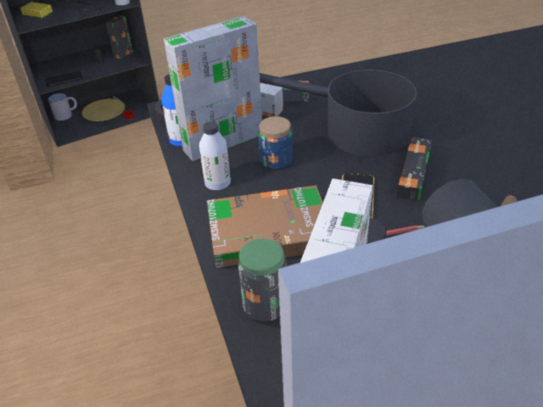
**Please determine whether the jar at (260,278) is closer to the camera than the book at (263,220).**
yes

**Please determine whether the spot at pixel (457,387) is closer to the camera than the box at (414,169).**
yes

**Please determine whether the spot at pixel (277,91) is closer to the camera than the spot at pixel (175,232).**
yes

**Please determine whether the spot at pixel (345,292) is closer to the camera than the spot at pixel (511,200).**
yes

